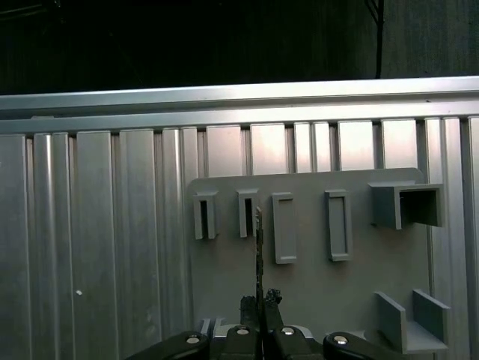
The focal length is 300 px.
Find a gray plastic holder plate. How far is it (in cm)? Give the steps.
Location: (328, 295)
Opposite edges: (191, 261), (427, 250)
Span in the image = sqrt((427 - 191)^2 + (261 - 250)^2) = 236 px
Actual span ≈ 20.8 cm
Depth = focal length * actual span / span in the image = 300 * 20.8 / 236 = 26.4 cm
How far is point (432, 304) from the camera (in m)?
0.233
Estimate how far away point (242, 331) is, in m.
0.109
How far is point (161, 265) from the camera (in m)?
0.265
